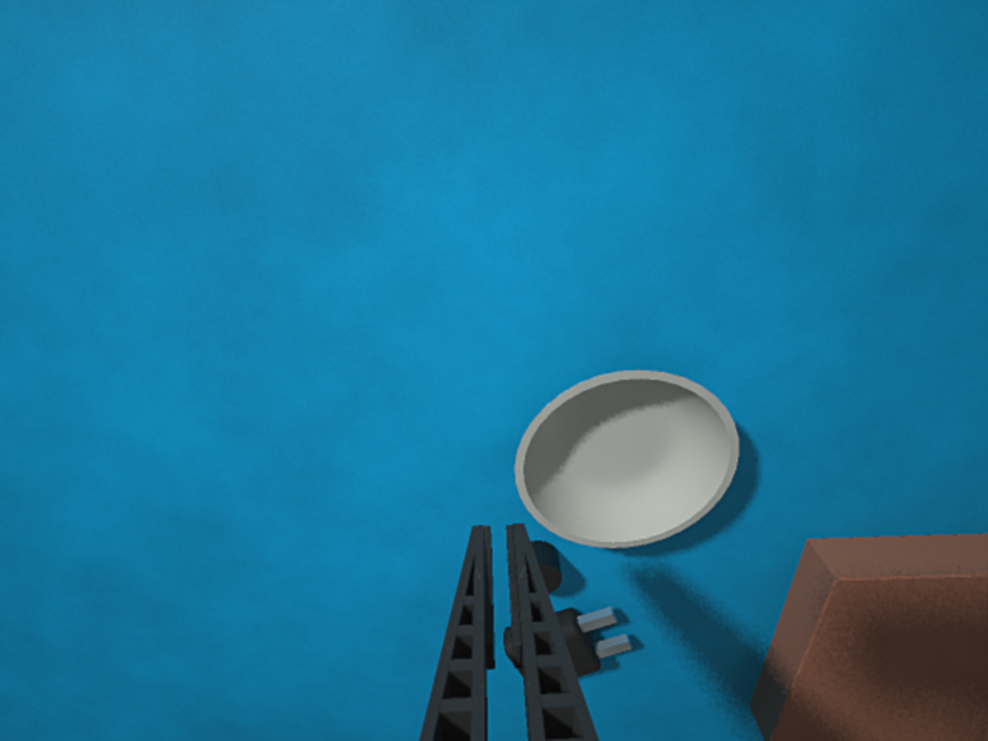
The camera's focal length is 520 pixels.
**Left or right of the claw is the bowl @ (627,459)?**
right

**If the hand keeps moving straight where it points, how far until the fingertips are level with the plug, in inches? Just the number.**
2.0

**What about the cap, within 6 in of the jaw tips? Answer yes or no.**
yes

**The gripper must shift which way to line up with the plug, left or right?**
right

